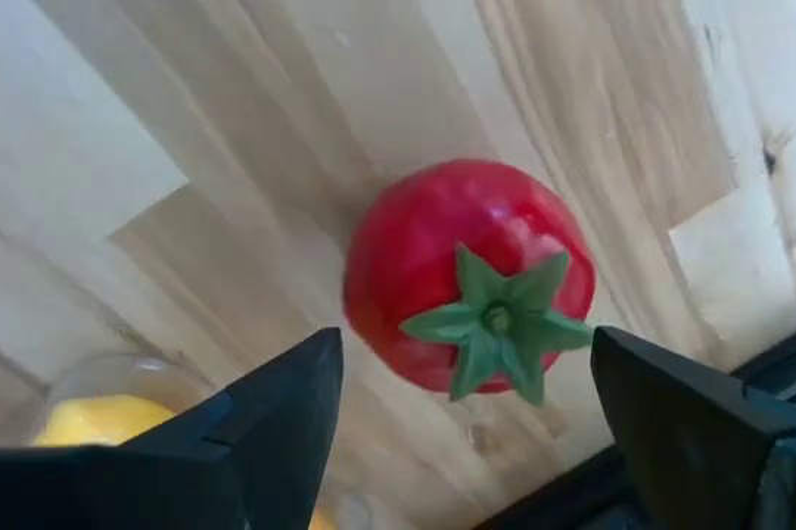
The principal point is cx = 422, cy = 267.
Input: Assuming the axes x right, y up, z backward, what is the location of the yellow lemon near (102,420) in cm relative to the camera?
Output: (-10.8, -5.1, -15.6)
